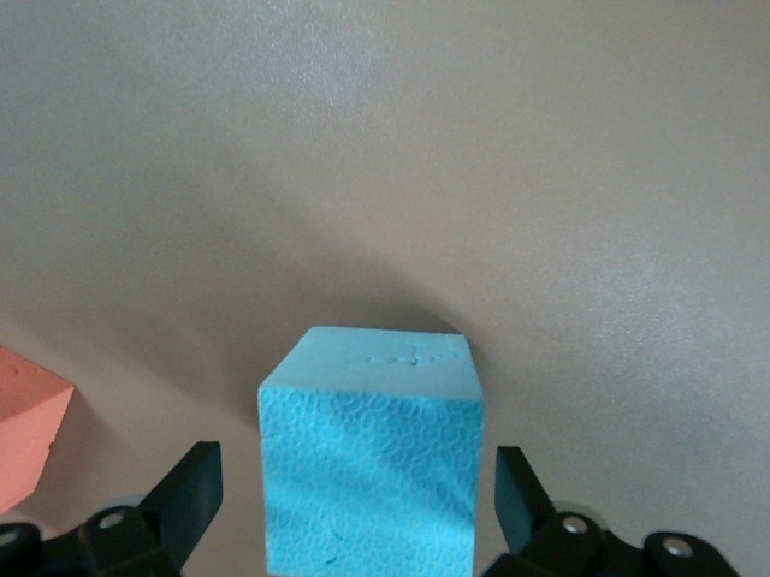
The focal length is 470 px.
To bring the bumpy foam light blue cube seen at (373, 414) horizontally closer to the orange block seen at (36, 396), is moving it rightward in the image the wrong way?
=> yes
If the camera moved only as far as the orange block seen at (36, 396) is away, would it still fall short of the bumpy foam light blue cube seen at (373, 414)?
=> no
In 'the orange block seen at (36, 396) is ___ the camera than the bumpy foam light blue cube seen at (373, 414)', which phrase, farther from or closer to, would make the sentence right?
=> farther from
